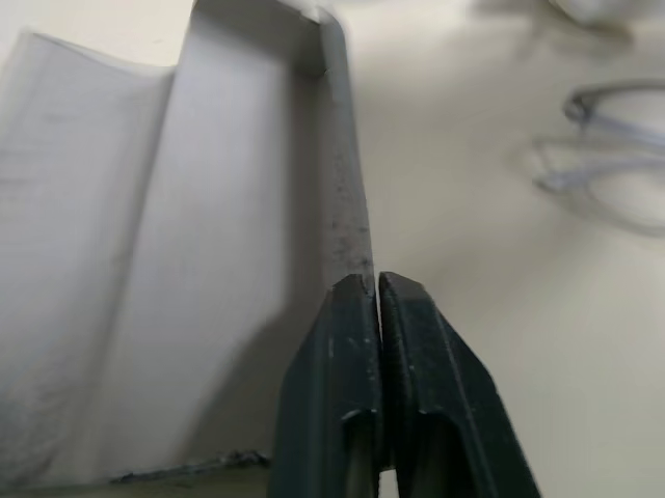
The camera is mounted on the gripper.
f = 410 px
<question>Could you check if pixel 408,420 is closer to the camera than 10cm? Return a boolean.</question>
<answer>true</answer>
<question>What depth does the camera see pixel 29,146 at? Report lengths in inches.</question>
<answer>about 6.3in</answer>
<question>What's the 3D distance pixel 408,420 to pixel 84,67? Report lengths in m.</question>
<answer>about 0.209m</answer>
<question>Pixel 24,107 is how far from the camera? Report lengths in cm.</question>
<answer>about 17.3cm</answer>
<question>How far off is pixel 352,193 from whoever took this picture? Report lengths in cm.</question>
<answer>about 11.2cm</answer>
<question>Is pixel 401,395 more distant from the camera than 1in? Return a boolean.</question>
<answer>true</answer>
